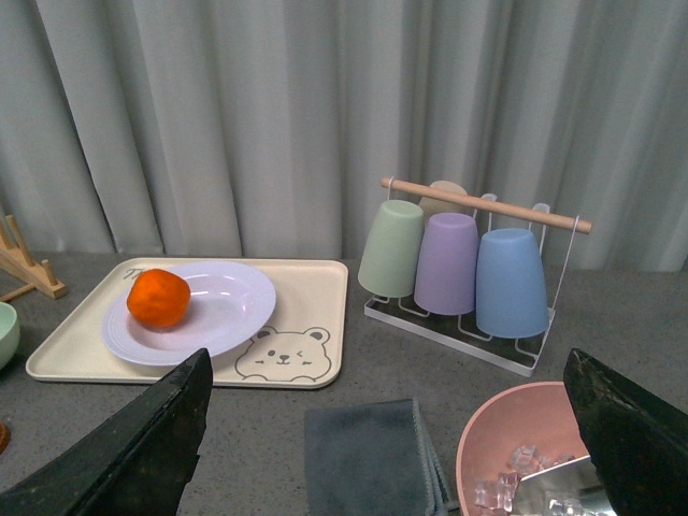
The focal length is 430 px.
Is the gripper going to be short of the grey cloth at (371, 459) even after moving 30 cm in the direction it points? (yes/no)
no

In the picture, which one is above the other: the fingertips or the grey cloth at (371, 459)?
the fingertips

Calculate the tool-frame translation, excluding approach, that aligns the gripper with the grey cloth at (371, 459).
right 1.6 cm, down 28.7 cm

